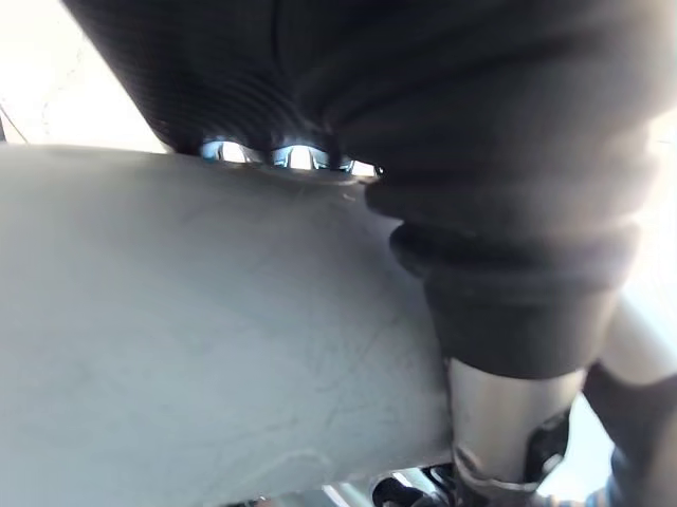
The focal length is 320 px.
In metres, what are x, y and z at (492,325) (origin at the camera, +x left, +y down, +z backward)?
(-0.028, 0.012, -0.063)

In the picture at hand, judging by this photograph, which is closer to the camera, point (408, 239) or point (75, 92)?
point (408, 239)

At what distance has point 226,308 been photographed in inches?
2.87

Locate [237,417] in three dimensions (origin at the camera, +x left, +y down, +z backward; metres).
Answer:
(0.025, 0.035, -0.072)

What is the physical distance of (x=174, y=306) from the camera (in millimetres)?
70

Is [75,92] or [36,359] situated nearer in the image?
[36,359]

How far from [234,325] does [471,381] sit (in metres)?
0.06

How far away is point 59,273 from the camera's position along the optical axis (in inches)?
2.65

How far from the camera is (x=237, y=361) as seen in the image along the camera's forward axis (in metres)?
0.07

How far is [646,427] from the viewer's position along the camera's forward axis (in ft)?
0.18

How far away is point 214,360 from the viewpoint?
7.1 centimetres

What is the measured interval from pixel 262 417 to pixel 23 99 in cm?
77.4

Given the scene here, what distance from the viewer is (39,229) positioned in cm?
6.9

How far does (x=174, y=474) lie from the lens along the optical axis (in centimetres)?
6.8

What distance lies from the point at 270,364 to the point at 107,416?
3.3 centimetres

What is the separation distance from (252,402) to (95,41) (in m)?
0.08

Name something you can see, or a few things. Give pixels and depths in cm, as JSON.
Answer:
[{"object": "cup wall", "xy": [213, 337], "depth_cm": 7.1}]
